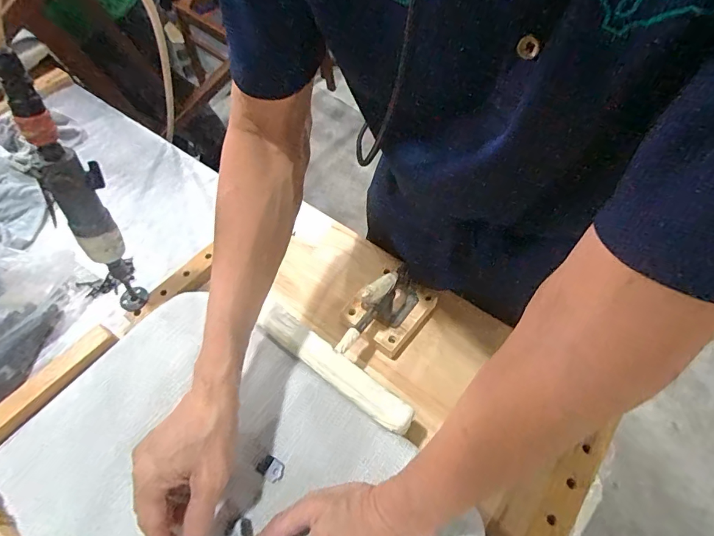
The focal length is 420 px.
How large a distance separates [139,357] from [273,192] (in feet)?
0.85

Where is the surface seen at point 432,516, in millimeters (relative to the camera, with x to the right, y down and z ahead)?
(55, 183, 307)

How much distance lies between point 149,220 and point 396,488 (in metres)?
0.56

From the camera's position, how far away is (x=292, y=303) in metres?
0.58

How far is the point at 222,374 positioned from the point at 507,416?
230 mm

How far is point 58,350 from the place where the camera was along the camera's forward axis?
548mm

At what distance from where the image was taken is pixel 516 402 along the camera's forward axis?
215mm

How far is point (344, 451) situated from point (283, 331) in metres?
0.14

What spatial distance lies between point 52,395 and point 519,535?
0.50 m

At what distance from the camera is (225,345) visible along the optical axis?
1.158 feet

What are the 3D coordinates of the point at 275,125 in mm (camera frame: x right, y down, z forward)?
(-71, -123, 360)

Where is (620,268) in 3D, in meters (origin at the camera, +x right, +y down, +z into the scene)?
(0.111, 0.000, 0.175)

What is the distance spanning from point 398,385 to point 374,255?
18.2cm

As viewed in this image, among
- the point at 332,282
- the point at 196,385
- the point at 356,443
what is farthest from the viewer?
the point at 332,282

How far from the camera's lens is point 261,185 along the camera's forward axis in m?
0.37

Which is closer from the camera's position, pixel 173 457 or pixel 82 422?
pixel 173 457

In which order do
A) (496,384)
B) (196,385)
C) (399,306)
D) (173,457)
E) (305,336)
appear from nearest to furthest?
(496,384) < (173,457) < (196,385) < (305,336) < (399,306)

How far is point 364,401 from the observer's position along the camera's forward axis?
0.42 meters

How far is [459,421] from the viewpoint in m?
0.26

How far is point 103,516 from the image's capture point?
0.38m

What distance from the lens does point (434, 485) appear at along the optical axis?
0.29 m

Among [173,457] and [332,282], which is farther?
[332,282]

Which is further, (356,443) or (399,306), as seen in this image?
(399,306)
